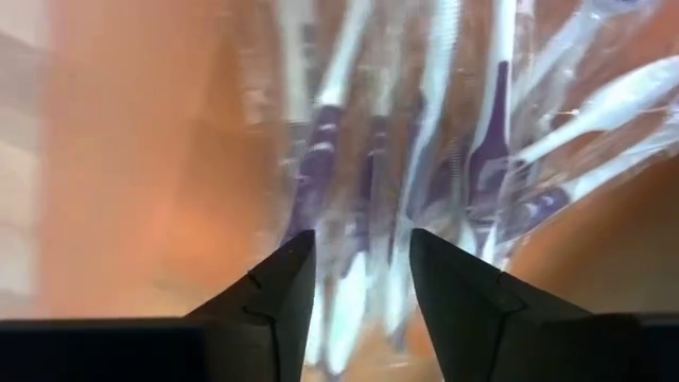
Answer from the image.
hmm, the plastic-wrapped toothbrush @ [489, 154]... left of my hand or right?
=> Right
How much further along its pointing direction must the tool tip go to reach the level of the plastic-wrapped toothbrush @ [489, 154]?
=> 2.3 centimeters
